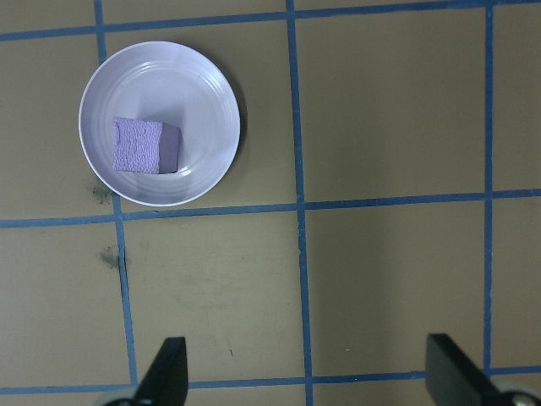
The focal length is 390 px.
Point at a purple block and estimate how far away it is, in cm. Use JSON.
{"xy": [147, 145], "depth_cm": 44.2}
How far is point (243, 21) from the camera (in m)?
0.486
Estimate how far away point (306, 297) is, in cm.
52.2
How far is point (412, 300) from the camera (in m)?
0.518
